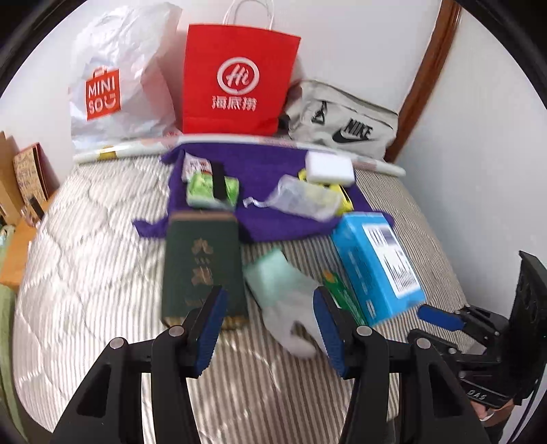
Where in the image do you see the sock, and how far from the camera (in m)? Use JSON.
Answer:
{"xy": [284, 294], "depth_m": 0.256}

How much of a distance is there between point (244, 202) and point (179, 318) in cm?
21.1

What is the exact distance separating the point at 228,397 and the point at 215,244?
0.164 metres

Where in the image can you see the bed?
(85, 239)

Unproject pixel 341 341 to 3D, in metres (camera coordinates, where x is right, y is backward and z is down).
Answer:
(0.028, -0.073, 0.041)

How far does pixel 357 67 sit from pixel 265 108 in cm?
34.4

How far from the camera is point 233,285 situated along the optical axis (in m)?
0.184

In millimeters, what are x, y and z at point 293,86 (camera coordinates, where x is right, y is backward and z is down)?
(58, -427, -381)

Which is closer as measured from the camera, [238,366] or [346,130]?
[238,366]

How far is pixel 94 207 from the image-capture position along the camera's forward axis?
0.260 metres

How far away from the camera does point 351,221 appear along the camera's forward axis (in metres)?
0.281

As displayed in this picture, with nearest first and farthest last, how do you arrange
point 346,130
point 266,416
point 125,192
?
point 266,416, point 125,192, point 346,130

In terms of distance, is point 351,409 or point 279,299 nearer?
point 351,409

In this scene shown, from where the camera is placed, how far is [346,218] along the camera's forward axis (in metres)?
0.285

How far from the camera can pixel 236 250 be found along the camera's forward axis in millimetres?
209

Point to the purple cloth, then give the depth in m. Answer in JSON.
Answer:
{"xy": [270, 164], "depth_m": 0.405}

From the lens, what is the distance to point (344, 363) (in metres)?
0.065

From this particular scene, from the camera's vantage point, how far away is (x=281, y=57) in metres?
0.312

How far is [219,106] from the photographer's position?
0.381 metres

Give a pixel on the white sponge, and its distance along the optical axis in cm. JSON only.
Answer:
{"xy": [330, 168], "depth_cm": 33.0}

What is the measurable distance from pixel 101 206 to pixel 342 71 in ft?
2.226
